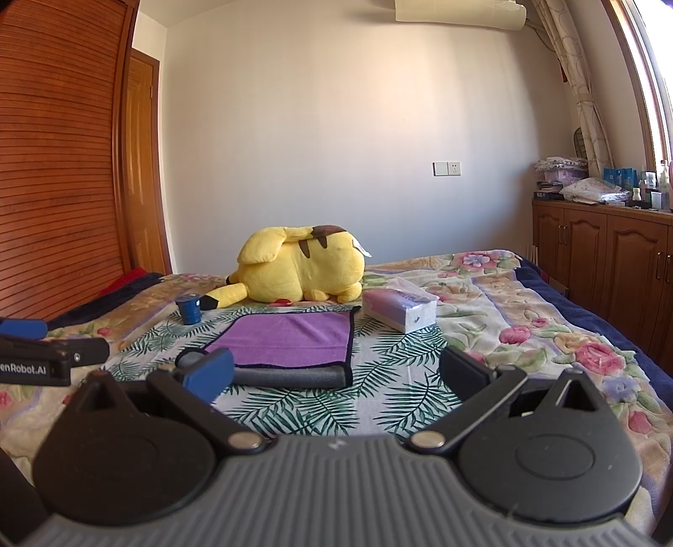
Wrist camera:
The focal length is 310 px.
> is point (341, 92) further away than 0.8 m from cam
(Y/N)
Y
> Estimate the distance from the camera to point (409, 261). No need to be exact.
1.1 m
> Need depth of point (508, 229) from the camera. No need to be exact.
1.8 m
> how far point (341, 92) from point (385, 17)
No need to be exact.
0.7 m
> Checking: how far is point (537, 319) from my camera right now? No need to be exact.
0.6 m
> What's the z-distance of point (189, 132) from the camera? No need to be exact.
1.8 m
> How far away from the viewer does point (206, 333) sit? No need to be exact.
0.7 m
